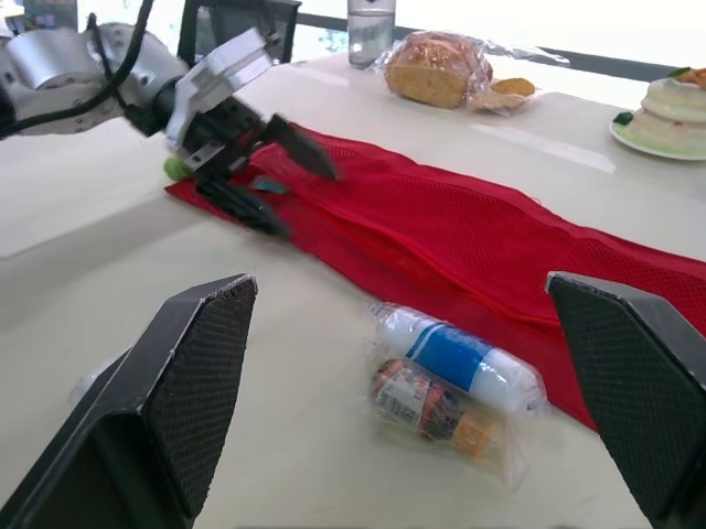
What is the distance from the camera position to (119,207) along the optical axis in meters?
0.39

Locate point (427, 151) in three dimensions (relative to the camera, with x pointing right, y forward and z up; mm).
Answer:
(78, 467, 122)

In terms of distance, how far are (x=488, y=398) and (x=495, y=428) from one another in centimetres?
1.7

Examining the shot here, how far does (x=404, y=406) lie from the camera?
0.21 metres

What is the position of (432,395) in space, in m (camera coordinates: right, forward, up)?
(0.038, 0.211, -0.064)

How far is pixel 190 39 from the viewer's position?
1025 millimetres

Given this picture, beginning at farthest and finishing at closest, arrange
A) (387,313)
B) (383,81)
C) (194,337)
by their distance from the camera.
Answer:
(383,81)
(387,313)
(194,337)

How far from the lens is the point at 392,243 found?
1.043 ft

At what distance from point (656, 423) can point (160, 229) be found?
370mm

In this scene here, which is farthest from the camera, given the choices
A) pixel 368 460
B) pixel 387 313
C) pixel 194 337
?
pixel 387 313

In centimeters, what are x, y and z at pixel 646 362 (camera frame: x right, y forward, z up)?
(4.6, 6.7, -1.6)

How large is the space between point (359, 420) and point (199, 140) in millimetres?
238

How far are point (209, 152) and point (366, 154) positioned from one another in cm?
15.8

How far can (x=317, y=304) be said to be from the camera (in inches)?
11.45

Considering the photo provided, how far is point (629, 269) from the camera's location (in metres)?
0.29

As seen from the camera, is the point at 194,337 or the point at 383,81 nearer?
the point at 194,337

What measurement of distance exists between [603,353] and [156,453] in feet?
0.25

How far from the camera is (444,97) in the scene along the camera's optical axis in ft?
1.83

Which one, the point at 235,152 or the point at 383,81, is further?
the point at 383,81

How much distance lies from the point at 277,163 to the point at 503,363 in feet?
0.93

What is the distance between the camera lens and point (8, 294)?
1.005 ft

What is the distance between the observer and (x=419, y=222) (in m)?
0.34
